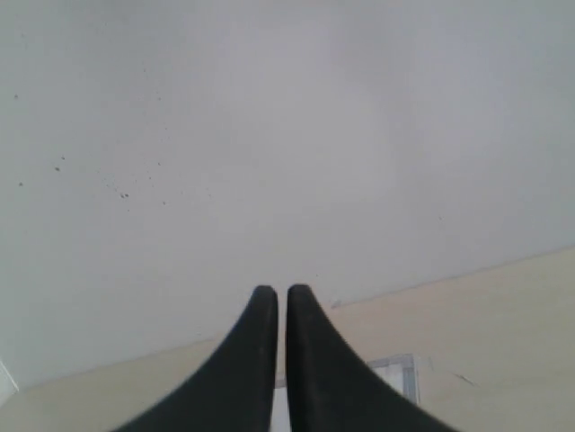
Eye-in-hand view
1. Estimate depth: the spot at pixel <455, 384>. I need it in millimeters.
about 507 millimeters
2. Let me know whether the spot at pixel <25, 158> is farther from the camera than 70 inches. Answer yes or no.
no
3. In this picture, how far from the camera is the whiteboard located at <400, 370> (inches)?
about 22.2 inches
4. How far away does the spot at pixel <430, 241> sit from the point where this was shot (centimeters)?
about 68.8 centimeters
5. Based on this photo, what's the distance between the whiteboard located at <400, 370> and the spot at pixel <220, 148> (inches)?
about 15.9 inches
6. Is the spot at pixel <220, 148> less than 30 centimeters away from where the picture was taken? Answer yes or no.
no
